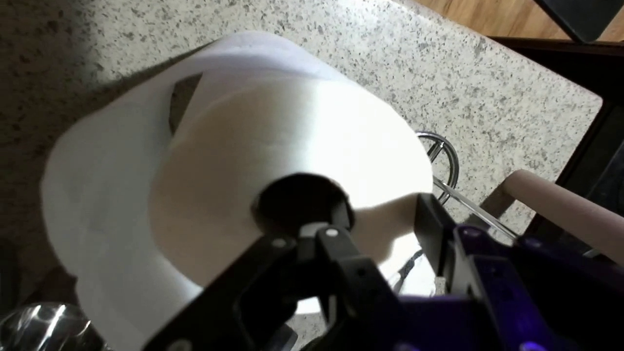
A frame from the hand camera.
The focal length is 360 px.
Operator: How much distance separates the camera from point column 497, row 243, in mm?
Robot: about 124mm
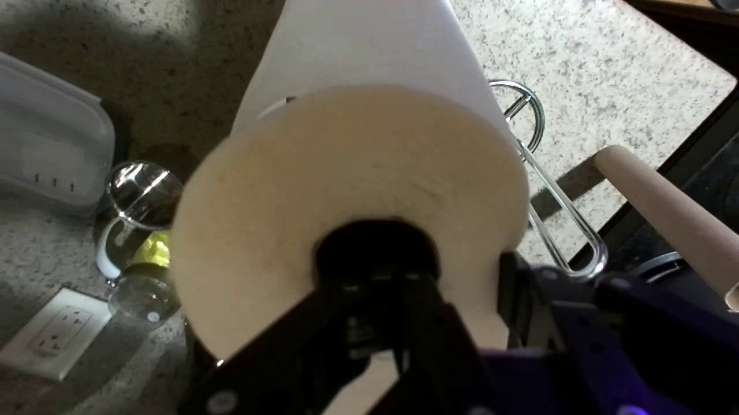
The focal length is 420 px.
Operator: How much distance separates the camera from point column 23, row 291, in mm?
Robot: about 545mm
